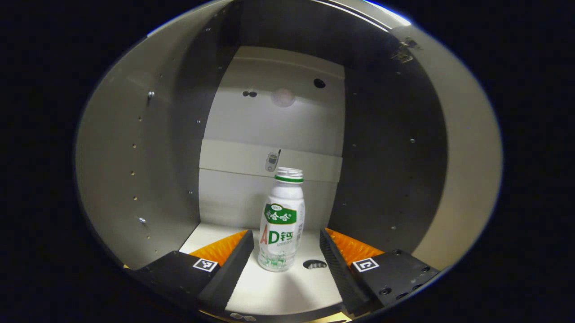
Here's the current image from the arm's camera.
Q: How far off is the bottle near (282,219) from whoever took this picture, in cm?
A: Roughly 18.0 centimetres.
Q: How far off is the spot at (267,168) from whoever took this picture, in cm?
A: Roughly 32.7 centimetres.
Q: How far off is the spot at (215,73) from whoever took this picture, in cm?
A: Roughly 24.4 centimetres.
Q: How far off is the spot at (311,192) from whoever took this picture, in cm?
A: Roughly 35.8 centimetres.
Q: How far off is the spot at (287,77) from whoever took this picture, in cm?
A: Roughly 33.9 centimetres.
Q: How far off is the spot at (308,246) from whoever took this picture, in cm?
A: Roughly 28.4 centimetres.
